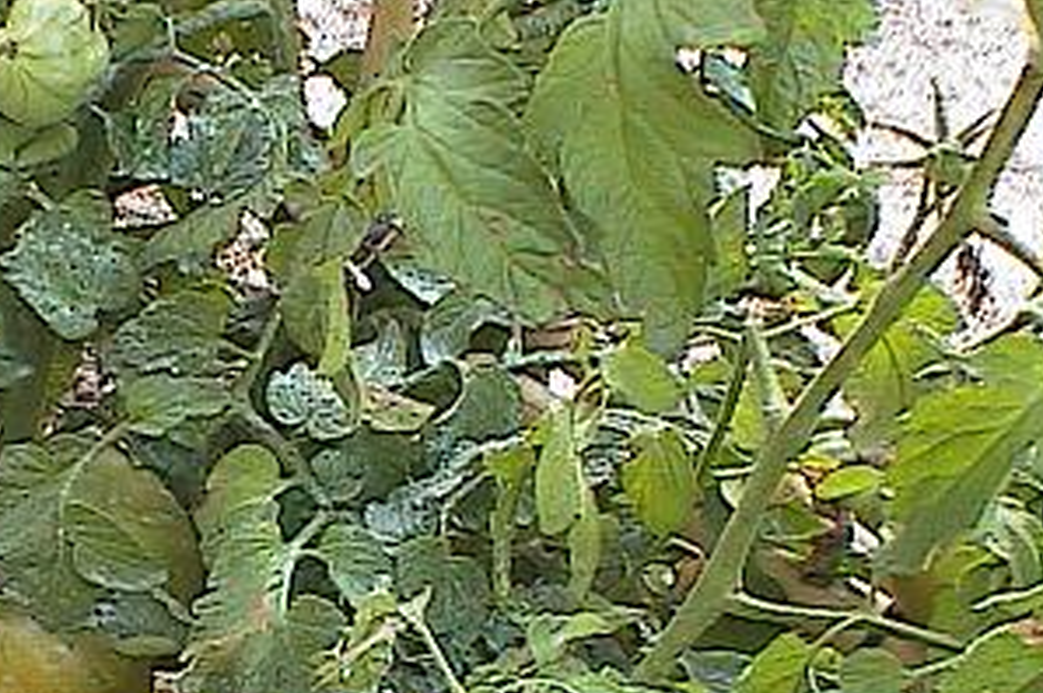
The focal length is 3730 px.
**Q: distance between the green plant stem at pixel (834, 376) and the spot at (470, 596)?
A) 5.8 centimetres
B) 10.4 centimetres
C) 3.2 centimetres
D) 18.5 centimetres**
D

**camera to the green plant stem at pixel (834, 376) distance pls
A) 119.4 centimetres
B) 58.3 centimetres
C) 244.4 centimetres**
A

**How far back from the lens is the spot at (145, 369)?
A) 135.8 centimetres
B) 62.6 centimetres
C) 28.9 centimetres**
A

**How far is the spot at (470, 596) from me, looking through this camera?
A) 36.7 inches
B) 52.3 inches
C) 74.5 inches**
B

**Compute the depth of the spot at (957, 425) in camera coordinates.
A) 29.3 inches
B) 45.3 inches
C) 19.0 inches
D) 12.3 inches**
B

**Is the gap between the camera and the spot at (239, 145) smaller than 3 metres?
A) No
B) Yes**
B

